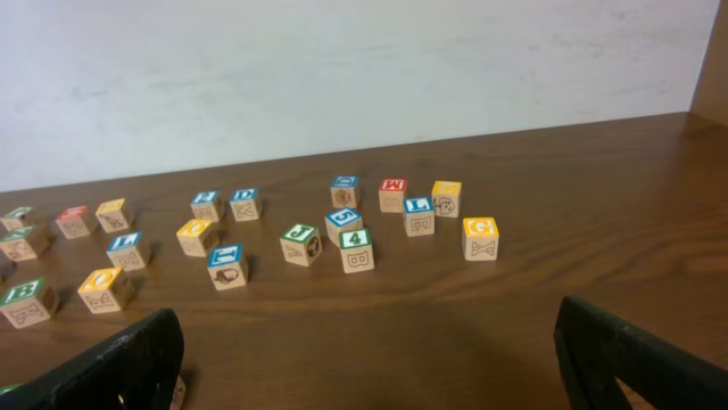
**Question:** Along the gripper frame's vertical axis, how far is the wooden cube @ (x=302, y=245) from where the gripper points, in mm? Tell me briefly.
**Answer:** Move the gripper 118 mm down.

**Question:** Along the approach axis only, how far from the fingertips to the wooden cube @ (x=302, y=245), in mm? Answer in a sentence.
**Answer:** Only counting the approach direction, the wooden cube @ (x=302, y=245) is forward of the fingertip plane by 242 mm.

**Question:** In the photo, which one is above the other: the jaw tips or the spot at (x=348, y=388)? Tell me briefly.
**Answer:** In the photo, the jaw tips are above the spot at (x=348, y=388).

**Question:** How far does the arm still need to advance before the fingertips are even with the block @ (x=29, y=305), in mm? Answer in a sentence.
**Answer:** Projected onto the approach axis, the distance from the fingertips to the block @ (x=29, y=305) comes to 195 mm.

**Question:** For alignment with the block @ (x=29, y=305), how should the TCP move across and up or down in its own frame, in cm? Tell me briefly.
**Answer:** Shift 30.9 cm left and 15.6 cm down.

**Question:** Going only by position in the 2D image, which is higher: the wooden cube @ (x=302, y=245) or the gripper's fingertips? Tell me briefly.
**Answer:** In the 2D image, the wooden cube @ (x=302, y=245) appears higher than the gripper's fingertips.

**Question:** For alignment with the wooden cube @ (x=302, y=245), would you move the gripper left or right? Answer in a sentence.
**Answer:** To line up with the wooden cube @ (x=302, y=245), the gripper must shift left.

